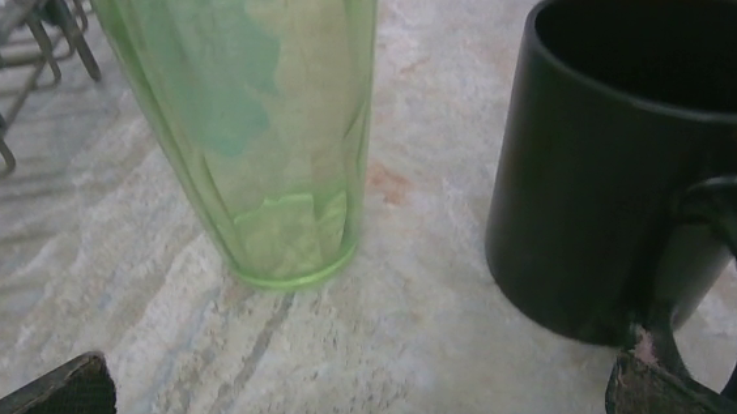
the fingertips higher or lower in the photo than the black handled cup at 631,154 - lower
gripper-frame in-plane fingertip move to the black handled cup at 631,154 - 67 millimeters to the right; 27 millimeters up
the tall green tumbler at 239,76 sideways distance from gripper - 30 millimeters to the left
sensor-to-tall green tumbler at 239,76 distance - 128 millimeters
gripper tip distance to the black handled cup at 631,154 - 86 millimeters
